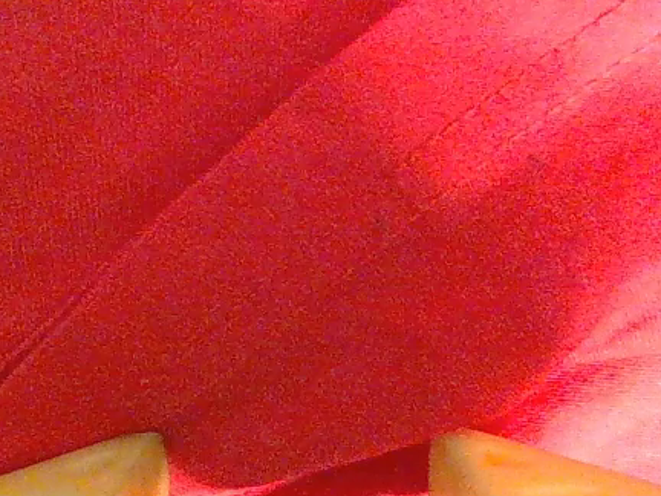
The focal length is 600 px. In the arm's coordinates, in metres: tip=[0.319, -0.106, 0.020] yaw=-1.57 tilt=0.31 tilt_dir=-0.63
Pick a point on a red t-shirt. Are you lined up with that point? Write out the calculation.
Red t-shirt: at (253, 176)
Where the gripper would land: (298, 456)
Error right in the picture ≈ -0.006 m
Error up in the picture ≈ 0.045 m
Picture right, in the arm's axes = (cos(yaw), sin(yaw)) = (cos(-1.57), sin(-1.57)) = (0.001, -1.000)
Picture up, in the arm's axes = (-sin(yaw), cos(yaw)) = (1.000, 0.001)
Move = error right × picture right + error up × picture up = -0.006 × (0.001, -1.000) + 0.045 × (1.000, 0.001) = (0.045, 0.006) m
Goal = tip + move = (0.319, -0.106) + (0.045, 0.006) = (0.364, -0.100) m
Length of the move = √(0.045² + 0.006²) = 0.045 m
Lined up (within 0.02 m)? 0.045 ≥ 0.02, so no
